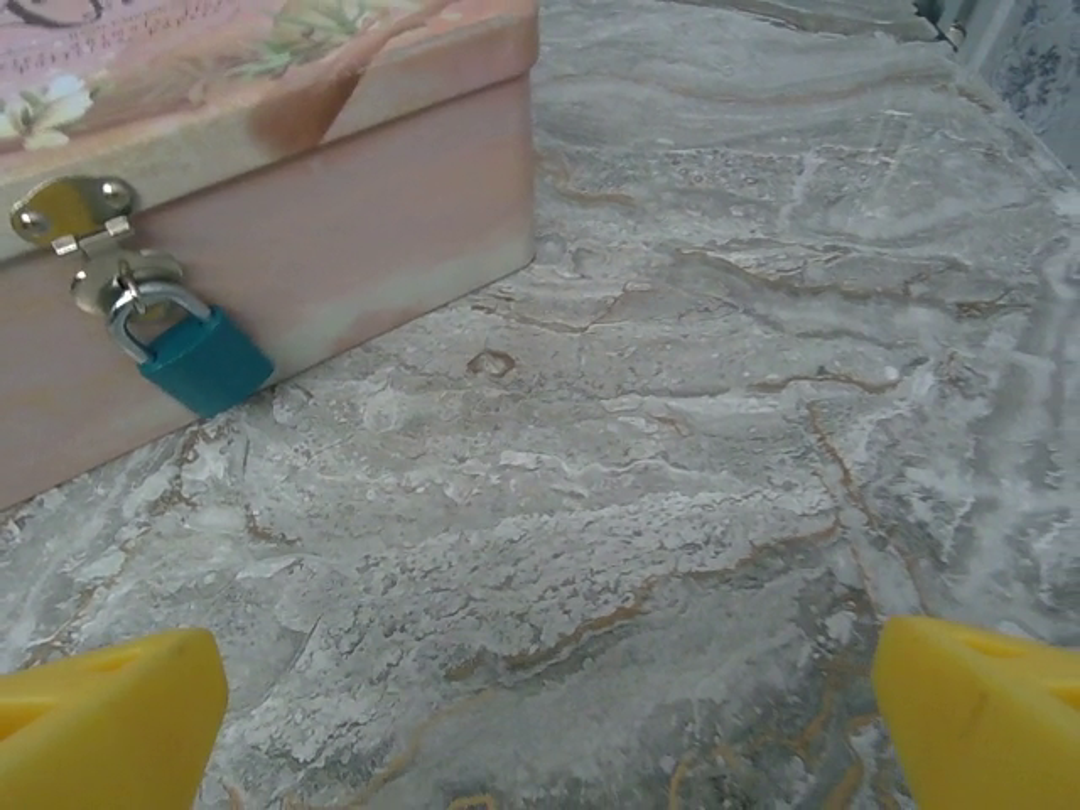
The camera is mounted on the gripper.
A horizontal line sweeps down the photo from the top edge. Which of the hasp or the padlock does it touch first?
The hasp.
With y pointing up, when moving the mouse from the hasp to the padlock, is the vertical offset negative or positive?
Negative.
Is a left pan the correct fix for the padlock being off-centre?
Yes.
